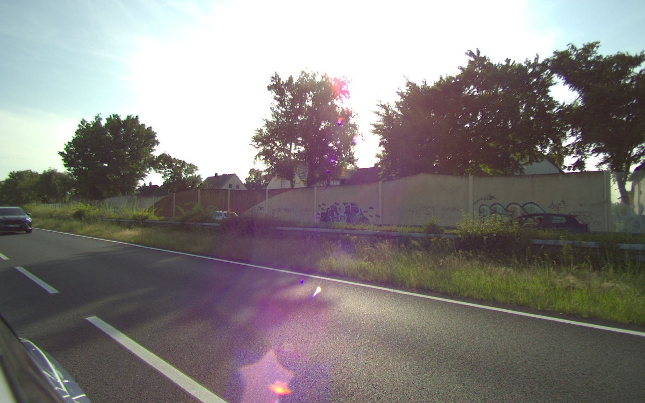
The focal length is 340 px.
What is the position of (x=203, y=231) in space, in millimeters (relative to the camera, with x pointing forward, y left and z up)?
(15198, 5164, -1358)

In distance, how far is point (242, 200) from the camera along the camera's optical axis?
33.5 m

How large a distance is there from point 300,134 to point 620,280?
27.9 m

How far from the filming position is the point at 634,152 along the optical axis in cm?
1835

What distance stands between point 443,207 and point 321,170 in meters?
16.0

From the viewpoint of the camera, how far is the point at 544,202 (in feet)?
56.4

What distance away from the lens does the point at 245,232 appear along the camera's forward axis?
12.9m

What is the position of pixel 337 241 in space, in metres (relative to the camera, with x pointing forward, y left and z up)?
(10.03, -0.60, -1.21)

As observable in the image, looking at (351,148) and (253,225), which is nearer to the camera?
(253,225)

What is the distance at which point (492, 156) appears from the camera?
2394 cm

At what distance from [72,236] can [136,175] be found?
51.8 metres

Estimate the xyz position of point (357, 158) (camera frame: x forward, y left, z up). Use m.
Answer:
(33.33, -4.01, 4.03)

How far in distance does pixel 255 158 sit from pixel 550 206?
27.6 metres

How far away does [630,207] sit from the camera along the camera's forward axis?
15970mm

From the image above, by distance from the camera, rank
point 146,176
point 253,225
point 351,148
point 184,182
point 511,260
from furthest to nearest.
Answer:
point 146,176
point 184,182
point 351,148
point 253,225
point 511,260

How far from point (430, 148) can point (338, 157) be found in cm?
1283

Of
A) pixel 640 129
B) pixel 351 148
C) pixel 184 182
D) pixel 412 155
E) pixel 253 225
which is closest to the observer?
pixel 253 225

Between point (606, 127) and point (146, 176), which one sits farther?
point (146, 176)

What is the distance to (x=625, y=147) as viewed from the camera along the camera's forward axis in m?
18.0

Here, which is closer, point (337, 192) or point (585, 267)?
point (585, 267)

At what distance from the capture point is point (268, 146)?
34.3 m

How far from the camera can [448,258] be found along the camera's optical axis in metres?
7.40

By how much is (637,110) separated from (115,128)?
241ft
